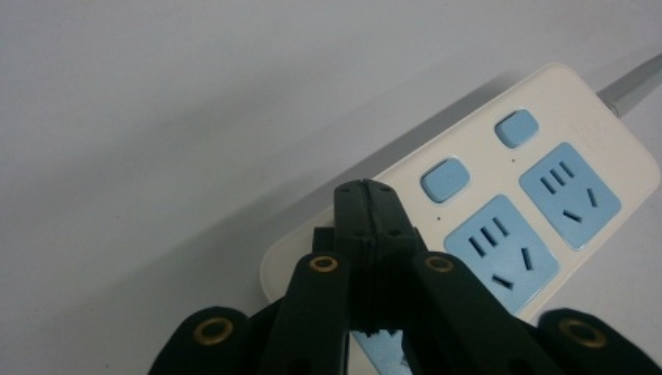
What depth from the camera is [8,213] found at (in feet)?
0.409

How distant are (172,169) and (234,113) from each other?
0.036m

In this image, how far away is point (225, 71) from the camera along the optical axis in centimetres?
15.6

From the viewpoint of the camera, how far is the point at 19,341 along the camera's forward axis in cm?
11.4

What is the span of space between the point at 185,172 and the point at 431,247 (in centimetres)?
10.1

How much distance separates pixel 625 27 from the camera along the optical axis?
21.3 centimetres

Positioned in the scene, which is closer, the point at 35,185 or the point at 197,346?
the point at 197,346

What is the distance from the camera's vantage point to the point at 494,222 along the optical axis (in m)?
0.122

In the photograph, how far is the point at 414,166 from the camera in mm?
124

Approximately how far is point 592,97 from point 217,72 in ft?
0.559

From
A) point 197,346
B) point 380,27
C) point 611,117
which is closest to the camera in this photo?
point 197,346

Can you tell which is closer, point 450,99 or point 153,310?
point 153,310

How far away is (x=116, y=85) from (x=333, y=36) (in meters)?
0.103

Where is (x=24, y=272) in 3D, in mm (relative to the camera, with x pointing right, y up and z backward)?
(-110, -30, -120)

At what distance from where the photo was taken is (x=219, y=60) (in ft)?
0.514

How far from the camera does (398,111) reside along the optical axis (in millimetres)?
166

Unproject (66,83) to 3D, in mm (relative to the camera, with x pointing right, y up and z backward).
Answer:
(-112, 44, -142)

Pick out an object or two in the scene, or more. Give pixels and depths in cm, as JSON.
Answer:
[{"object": "power strip", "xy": [498, 203], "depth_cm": 12.5}]
